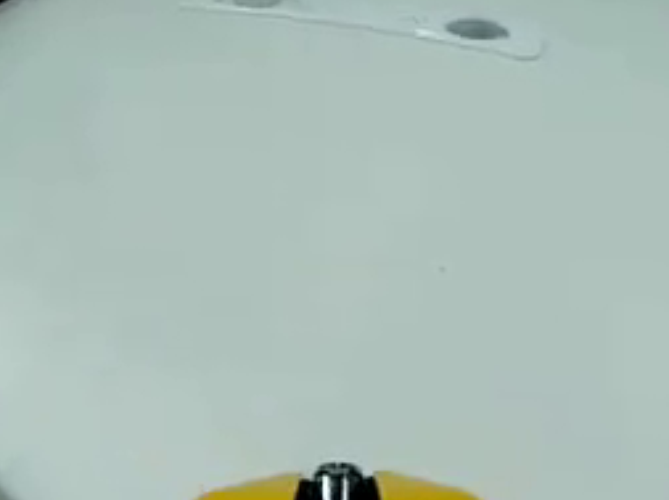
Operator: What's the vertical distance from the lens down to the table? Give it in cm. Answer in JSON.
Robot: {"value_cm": 12.6}
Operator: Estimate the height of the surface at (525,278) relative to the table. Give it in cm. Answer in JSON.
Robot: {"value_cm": 0.0}
